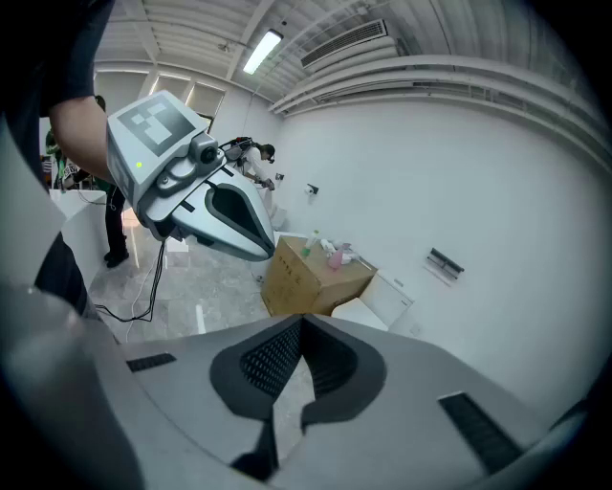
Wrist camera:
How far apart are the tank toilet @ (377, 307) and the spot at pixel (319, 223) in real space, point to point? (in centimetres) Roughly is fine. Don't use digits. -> One hundred twenty-seven centimetres.
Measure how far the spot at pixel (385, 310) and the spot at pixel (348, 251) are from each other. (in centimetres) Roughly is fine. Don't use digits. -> Sixty-four centimetres.
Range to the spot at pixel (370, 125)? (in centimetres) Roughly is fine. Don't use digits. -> One hundred thirty-eight centimetres.
